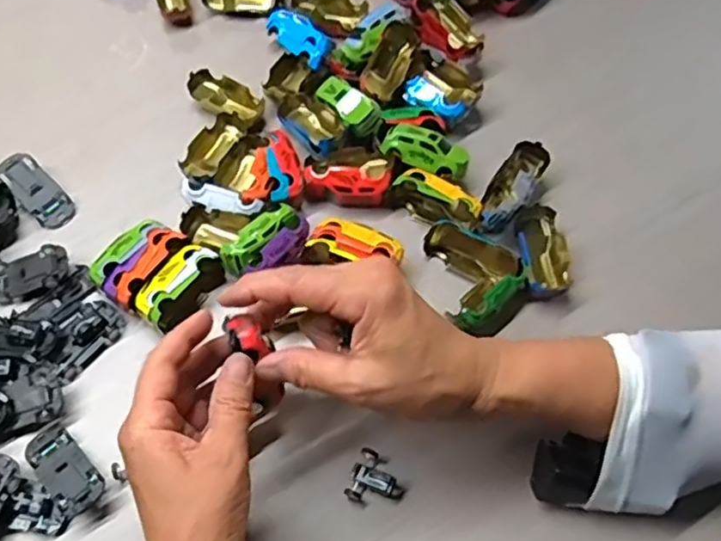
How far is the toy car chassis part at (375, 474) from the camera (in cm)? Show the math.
Endpoints: (344, 492), (406, 492)
Real size ≈ 3.8 cm
Size in the image = 406 - 344 = 62 px
Focal length ≈ 630 px
Depth = focal length * real size / size in the image = 630 * 3.8 / 62 = 38.6 cm
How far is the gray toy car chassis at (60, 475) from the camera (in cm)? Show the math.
Endpoints: (39, 432), (98, 508)
Real size ≈ 6.0 cm
Size in the image = sqrt((98 - 39)^2 + (508 - 432)^2) = 96 px
Depth = focal length * real size / size in the image = 630 * 6.0 / 96 = 39.4 cm
